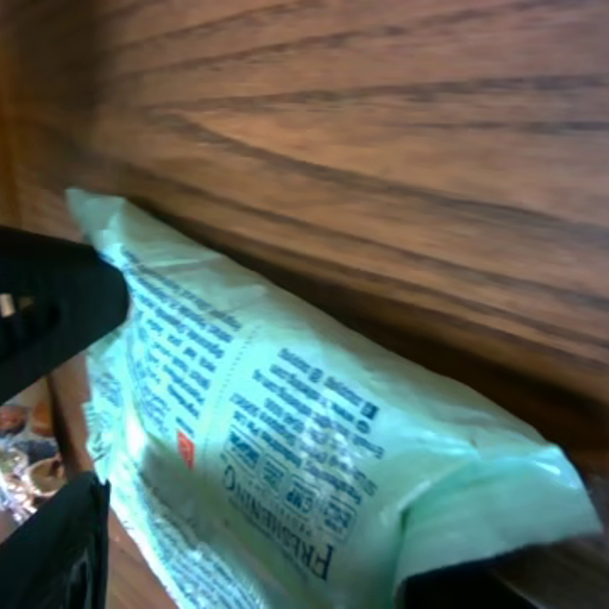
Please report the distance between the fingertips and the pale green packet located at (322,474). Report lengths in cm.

1.9 cm

